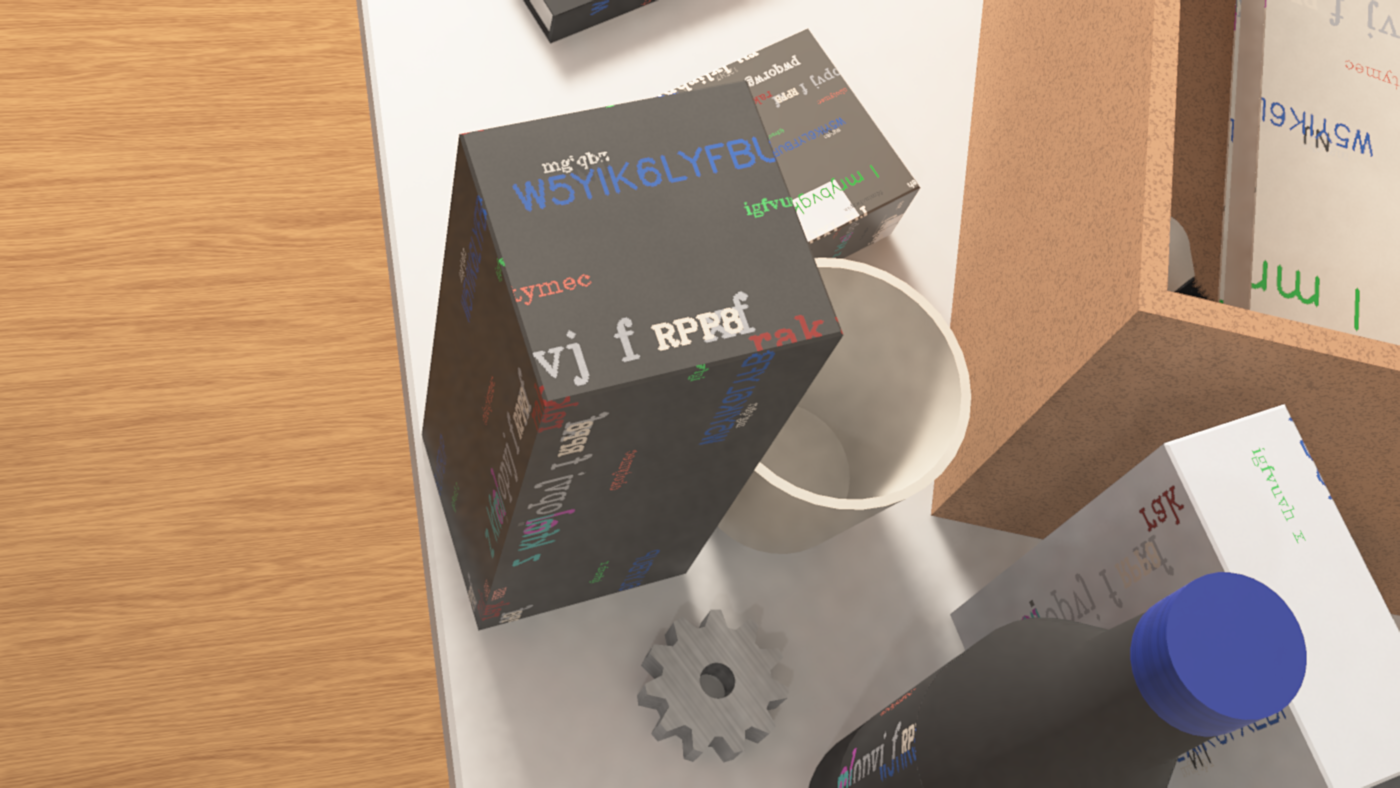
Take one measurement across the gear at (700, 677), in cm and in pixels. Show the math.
Actual size ~ 4.3 cm
Edges: (664, 645), (767, 735)
Size in the image = sqrt((767 - 664)**2 + (735 - 645)**2) = 137 px
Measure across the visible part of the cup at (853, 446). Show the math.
Actual size ~ 8.7 cm
Edges: (818, 544), (911, 287)
Size in the image = sqrt((911 - 818)**2 + (544 - 287)**2) = 273 px
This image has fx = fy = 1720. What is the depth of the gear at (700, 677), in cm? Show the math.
Depth = focal length * actual size / size in the image = 1720 * 4.3 / 137 = 54.0 cm
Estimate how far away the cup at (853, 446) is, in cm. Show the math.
Depth = focal length * actual size / size in the image = 1720 * 8.7 / 273 = 54.8 cm
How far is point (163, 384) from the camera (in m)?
1.342
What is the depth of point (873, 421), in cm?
57.1
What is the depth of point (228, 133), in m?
1.433
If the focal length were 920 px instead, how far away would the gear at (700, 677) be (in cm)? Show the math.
Depth = focal length * actual size / size in the image = 920 * 4.3 / 137 = 28.9 cm
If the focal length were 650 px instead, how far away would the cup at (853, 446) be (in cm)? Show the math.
Depth = focal length * actual size / size in the image = 650 * 8.7 / 273 = 20.7 cm
